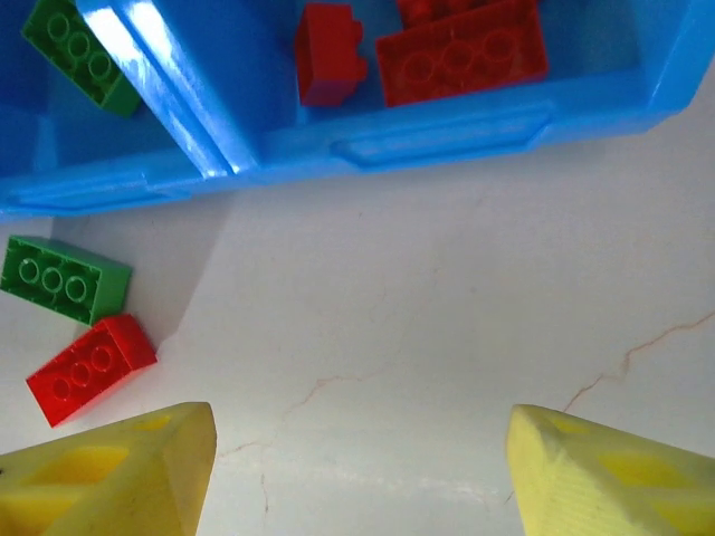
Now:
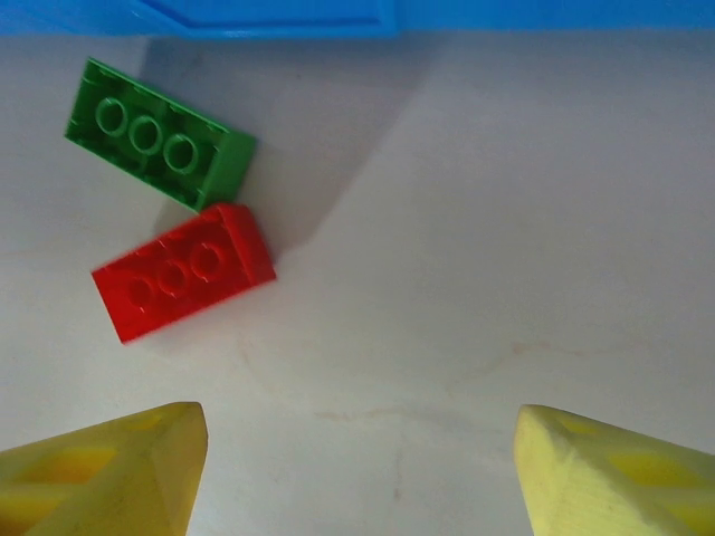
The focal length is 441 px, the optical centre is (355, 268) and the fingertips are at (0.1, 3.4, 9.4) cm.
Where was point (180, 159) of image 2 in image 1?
[76, 292]
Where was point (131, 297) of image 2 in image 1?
[55, 392]
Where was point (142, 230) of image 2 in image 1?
[57, 345]
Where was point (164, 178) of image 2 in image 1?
[69, 306]
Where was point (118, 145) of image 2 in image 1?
[35, 289]
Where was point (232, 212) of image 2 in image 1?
[115, 321]
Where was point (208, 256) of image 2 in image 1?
[102, 354]
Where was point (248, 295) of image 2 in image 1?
[139, 376]
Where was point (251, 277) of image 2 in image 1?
[131, 364]
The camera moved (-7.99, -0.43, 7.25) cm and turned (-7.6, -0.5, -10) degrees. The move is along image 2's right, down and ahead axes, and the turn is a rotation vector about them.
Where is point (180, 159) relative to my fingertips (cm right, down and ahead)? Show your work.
In image 1: (76, 292)
Lens distortion: small
Corrected for the turn = (76, 292) rotated by (7.6, 0.5, 10) degrees = (84, 185)
Shift in x = 84 - 180 = -96 px
Pixels from centre = 84 - 355 = -271 px
Depth = (focal length * move right - pixels from centre * move ahead) / shift = (441 * (-7.99) - (-271) * 7.25) / (-96) = (-3523.59 - (-1964.75)) / (-96) = -1558.84 / (-96) = 16.2 cm
Right of the camera = (x - centre x) * depth / focal length = (180 - 355) * 16.2 / 441 = -6.4 cm
Down from the camera = (y - centre y) * depth / focal length = (159 - 268) * 16.2 / 441 = -4.0 cm
Offset = (right, down, depth) - fingertips = (-6.4, -4.0, 16.2) - (0.1, 3.4, 9.4) = (-6.5, -7.4, 6.8) cm
Between the fingers? no
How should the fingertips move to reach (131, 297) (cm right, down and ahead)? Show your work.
In image 1: (55, 392)
Lens distortion: small
Corrected for the turn = (55, 392) rotated by (7.6, 0.5, 10) degrees = (55, 279)
Shift in x = 55 - 131 = -76 px
Pixels from centre = 55 - 355 = -300 px
Depth = (focal length * move right - pixels from centre * move ahead) / shift = (441 * (-7.99) - (-300) * 7.25) / (-76) = (-3523.59 - (-2175)) / (-76) = -1348.59 / (-76) = 17.7 cm
Right of the camera = (x - centre x) * depth / focal length = (131 - 355) * 17.7 / 441 = -9.0 cm
Down from the camera = (y - centre y) * depth / focal length = (297 - 268) * 17.7 / 441 = 1.2 cm
Offset = (right, down, depth) - fingertips = (-9.0, 1.2, 17.7) - (0.1, 3.4, 9.4) = (-9.1, -2.2, 8.3) cm
Between the fingers? no
